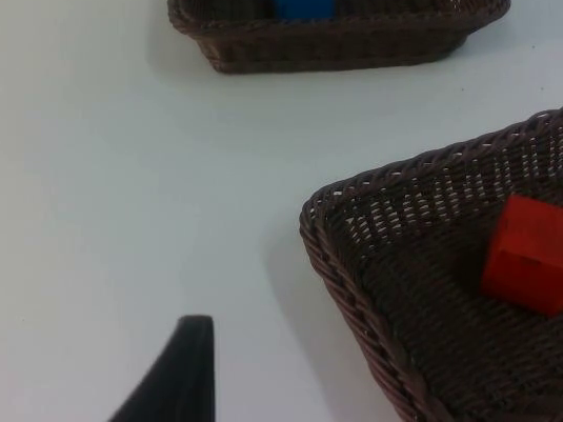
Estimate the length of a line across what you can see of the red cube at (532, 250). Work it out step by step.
Actual size ≈ 6.7 cm
Opposite edges: (519, 304), (545, 203)
Size in the image = sqrt((545 - 519)^2 + (304 - 203)^2) = 104 px
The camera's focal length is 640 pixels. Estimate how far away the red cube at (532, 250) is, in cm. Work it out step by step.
Depth = focal length * actual size / size in the image = 640 * 6.7 / 104 = 41.2 cm
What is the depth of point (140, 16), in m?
0.676
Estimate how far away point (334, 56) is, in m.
0.585
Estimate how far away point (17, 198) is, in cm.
52.2
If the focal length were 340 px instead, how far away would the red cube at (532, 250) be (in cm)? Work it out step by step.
Depth = focal length * actual size / size in the image = 340 * 6.7 / 104 = 21.9 cm
